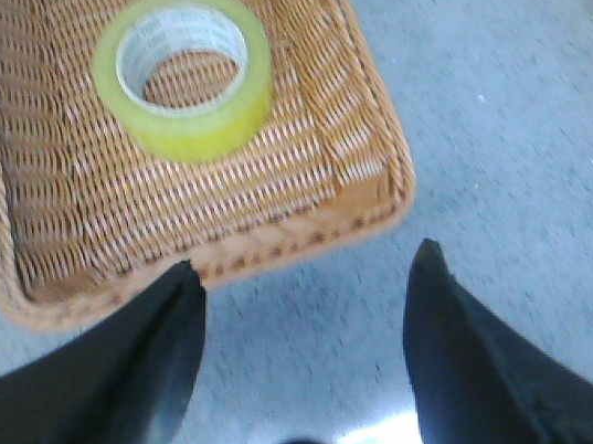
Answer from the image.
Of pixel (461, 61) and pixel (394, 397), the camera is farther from pixel (461, 61).
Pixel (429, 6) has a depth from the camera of 42 cm.
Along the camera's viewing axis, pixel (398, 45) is 41 cm out.
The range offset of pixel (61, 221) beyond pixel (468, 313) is 26 cm.
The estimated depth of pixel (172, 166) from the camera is 38 cm.
